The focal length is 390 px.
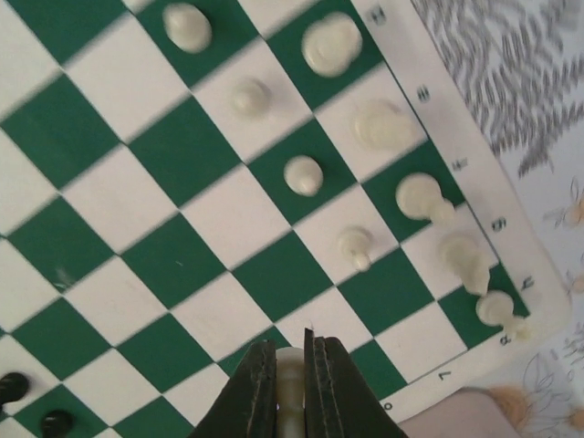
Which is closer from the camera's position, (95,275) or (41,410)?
(95,275)

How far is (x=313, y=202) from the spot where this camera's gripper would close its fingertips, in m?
0.10

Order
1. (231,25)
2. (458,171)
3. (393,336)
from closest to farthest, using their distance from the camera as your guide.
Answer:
(231,25)
(458,171)
(393,336)

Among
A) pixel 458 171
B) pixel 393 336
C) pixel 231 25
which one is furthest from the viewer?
pixel 393 336

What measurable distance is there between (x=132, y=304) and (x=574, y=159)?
22.1 cm

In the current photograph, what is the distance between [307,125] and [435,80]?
5.8cm

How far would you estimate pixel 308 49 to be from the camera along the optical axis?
0.16m

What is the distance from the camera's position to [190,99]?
0.541 feet

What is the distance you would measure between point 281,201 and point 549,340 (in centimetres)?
16.5

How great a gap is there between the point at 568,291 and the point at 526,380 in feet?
0.18

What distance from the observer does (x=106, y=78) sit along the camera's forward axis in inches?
6.33

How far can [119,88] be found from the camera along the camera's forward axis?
162mm

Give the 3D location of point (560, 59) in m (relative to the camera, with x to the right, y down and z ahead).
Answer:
(0.115, -0.068, 0.168)

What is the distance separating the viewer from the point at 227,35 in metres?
0.16

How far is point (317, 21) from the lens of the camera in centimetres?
15.8

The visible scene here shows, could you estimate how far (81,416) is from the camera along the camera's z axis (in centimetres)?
20.9

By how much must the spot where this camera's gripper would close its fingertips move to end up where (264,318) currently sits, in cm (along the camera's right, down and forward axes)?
(-1.5, 1.5, 10.2)

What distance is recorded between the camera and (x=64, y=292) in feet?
0.61

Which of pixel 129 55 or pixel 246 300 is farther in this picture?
pixel 246 300

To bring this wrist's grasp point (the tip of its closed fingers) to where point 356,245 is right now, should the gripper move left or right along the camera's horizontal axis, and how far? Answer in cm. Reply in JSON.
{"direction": "right", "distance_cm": 2.9}

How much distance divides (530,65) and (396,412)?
187 millimetres

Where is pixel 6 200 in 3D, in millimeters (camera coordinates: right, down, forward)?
(-128, -8, 173)

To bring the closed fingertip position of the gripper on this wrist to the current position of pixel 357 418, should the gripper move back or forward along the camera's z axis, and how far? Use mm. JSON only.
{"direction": "back", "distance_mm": 37}

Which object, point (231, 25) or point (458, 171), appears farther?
point (458, 171)

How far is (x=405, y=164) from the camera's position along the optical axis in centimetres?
17.7

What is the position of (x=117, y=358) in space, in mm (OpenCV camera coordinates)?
(-90, 72, 199)

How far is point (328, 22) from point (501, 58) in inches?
3.00
